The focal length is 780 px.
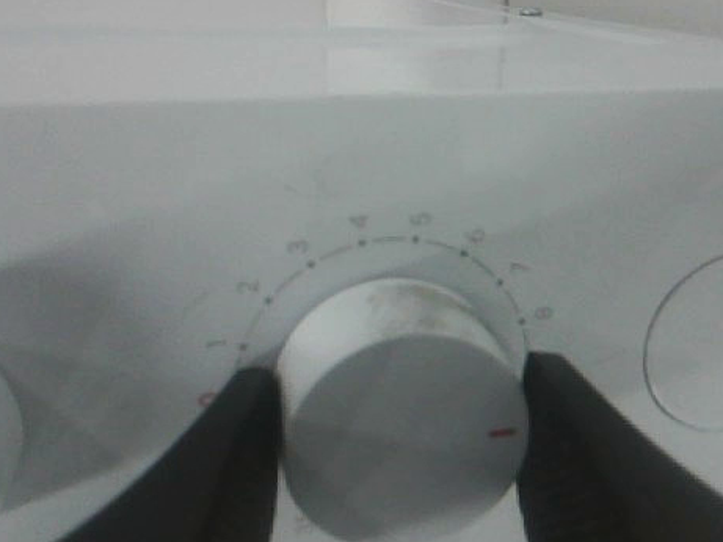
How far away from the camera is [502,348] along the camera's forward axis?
0.414 feet

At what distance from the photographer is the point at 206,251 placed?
0.113 meters

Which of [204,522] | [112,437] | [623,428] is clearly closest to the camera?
[204,522]

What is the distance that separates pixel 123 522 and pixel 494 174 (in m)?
0.070

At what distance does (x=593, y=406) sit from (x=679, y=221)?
1.47 inches

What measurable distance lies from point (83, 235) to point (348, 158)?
38 millimetres

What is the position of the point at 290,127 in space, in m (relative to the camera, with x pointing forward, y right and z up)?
(0.109, -0.010, 0.020)

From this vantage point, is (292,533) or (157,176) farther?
(292,533)

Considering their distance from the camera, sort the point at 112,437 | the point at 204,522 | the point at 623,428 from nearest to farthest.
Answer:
the point at 204,522 < the point at 623,428 < the point at 112,437

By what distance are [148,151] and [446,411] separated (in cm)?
5.5

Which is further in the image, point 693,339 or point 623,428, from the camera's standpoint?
point 693,339

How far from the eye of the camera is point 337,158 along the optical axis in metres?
0.111

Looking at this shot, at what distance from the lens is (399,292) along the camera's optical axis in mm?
114

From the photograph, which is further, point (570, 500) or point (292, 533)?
point (292, 533)

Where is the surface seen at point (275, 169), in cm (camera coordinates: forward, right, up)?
(11.1, -1.2, 1.4)

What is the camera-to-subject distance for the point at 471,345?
4.25 inches

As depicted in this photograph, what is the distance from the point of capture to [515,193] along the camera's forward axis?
11.8 cm

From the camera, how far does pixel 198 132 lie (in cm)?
10.7

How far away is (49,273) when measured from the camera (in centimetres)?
11.1

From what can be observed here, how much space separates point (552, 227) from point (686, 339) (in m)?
0.033

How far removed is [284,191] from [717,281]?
73 millimetres

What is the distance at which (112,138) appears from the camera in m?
0.106

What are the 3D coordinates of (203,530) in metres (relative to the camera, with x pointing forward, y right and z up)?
(0.077, -0.015, -0.024)
